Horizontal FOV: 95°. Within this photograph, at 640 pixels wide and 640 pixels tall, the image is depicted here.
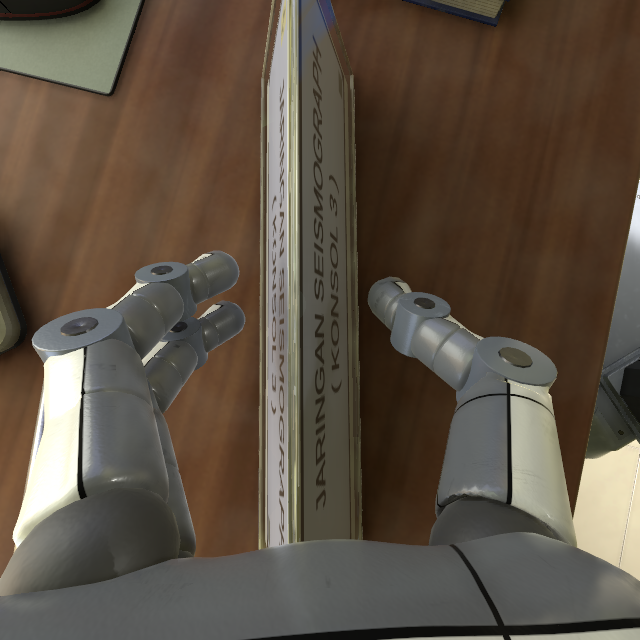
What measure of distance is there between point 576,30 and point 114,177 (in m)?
0.310

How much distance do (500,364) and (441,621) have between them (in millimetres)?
66

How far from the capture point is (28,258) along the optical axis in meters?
0.186

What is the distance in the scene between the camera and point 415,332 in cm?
10.0

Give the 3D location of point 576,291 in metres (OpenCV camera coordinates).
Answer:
(0.153, -0.017, 0.174)

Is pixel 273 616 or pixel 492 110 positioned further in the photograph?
pixel 492 110

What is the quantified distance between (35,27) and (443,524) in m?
0.346

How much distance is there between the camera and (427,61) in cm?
18.7

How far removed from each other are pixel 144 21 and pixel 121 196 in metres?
0.122

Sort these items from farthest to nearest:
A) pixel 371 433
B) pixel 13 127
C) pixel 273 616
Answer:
pixel 13 127 > pixel 371 433 > pixel 273 616

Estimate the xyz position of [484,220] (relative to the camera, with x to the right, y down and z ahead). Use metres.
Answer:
(0.101, -0.061, 0.179)

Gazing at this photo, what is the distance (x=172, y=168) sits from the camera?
0.188 meters

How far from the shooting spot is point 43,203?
0.619 ft

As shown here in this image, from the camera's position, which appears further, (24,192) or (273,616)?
(24,192)

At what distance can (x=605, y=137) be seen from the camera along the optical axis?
0.591 feet

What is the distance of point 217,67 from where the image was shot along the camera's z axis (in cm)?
19.2

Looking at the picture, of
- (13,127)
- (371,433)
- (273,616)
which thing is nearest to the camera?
(273,616)

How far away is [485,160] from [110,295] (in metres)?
0.249

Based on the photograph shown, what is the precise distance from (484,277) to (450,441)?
5.51 inches

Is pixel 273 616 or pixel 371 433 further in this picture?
pixel 371 433

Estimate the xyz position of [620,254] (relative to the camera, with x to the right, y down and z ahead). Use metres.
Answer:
(0.180, -0.039, 0.175)

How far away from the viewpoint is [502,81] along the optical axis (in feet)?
0.606

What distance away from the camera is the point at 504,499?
4.9cm
